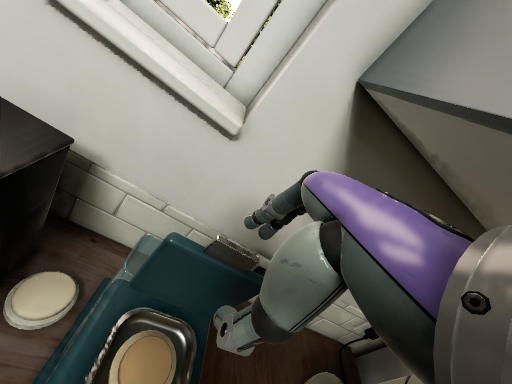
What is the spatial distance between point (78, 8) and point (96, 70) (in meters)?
0.074

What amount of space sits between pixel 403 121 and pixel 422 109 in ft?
0.319

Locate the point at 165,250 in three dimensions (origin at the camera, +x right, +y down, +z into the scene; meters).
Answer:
(-0.083, 0.053, 0.191)

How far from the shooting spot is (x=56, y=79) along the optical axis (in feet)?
1.034

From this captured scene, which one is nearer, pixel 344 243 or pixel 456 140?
pixel 344 243

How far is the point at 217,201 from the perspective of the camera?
1.434 ft

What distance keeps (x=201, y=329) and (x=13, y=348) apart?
0.281 m

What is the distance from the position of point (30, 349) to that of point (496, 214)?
71.9 cm

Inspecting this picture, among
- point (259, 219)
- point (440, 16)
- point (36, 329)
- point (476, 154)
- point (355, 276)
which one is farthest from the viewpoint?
point (36, 329)

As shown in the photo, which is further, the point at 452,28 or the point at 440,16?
the point at 440,16

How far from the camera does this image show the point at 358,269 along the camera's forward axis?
6.3 centimetres

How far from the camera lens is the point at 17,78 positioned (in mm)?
315

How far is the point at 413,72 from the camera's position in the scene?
0.704ft

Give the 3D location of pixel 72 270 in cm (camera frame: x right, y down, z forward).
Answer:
(-35.9, 15.4, 41.0)

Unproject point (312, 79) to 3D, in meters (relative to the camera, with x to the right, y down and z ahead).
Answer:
(0.084, -0.168, 0.312)

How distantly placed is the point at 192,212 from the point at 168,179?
8.9 centimetres

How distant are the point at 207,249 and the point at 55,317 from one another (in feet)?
1.147

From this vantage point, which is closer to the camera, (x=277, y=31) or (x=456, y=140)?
(x=456, y=140)

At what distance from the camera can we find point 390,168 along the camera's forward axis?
0.392 m

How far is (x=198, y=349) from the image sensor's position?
0.273m

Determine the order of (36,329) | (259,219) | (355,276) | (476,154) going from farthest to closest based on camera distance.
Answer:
(36,329) → (476,154) → (259,219) → (355,276)

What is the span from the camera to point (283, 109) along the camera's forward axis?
33.6 cm

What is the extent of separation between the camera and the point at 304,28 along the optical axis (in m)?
0.371
